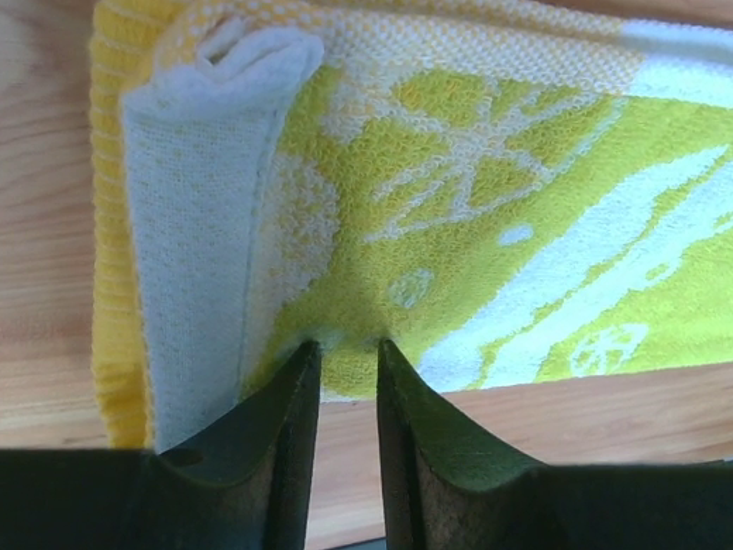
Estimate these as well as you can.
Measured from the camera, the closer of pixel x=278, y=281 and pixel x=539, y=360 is pixel x=278, y=281.
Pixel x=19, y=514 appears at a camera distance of 31 mm.
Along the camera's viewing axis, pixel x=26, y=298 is 108 mm out.
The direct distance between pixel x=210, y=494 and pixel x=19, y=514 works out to 15 mm.
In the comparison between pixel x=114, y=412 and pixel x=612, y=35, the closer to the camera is pixel x=612, y=35.
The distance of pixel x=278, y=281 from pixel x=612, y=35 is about 79 mm.
